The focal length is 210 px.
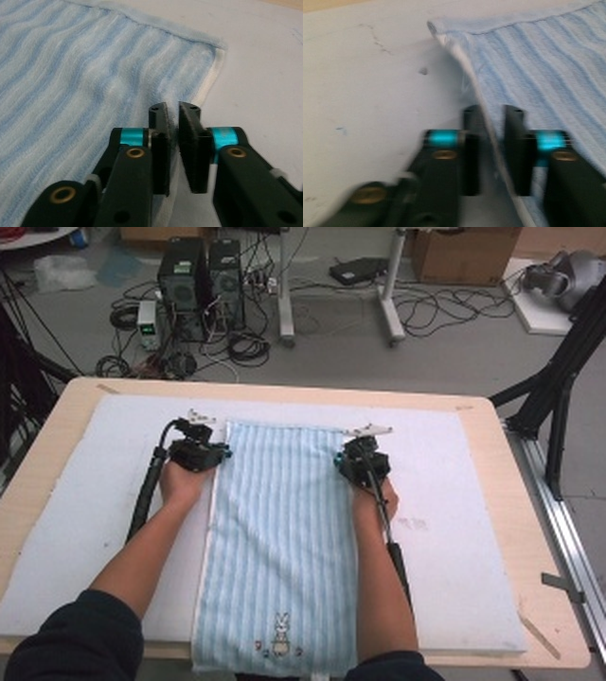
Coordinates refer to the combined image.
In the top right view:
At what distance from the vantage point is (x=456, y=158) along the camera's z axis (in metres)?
0.065

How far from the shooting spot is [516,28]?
0.526 feet

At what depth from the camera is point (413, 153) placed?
0.110 metres

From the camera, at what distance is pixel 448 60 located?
14.2 cm

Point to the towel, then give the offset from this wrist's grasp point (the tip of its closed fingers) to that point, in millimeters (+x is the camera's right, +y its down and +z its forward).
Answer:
(574,76), offset (63, -33, 22)

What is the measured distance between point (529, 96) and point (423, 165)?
8.9 centimetres

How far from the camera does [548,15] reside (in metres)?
0.169

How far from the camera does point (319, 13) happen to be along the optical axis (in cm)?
17.1

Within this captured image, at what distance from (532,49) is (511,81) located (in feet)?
0.121

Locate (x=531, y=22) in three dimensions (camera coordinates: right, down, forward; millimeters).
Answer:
(64, -75, 164)

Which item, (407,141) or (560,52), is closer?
(407,141)

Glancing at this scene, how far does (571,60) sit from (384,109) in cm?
13.2

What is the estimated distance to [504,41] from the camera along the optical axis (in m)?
0.152

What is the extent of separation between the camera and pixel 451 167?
0.196 feet

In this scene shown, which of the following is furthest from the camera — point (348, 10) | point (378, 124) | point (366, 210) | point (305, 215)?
point (348, 10)

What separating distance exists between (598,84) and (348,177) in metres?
0.159

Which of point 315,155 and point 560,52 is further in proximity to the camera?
point 560,52

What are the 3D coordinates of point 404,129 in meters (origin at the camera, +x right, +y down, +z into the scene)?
(-0.027, 0.009, 0.117)
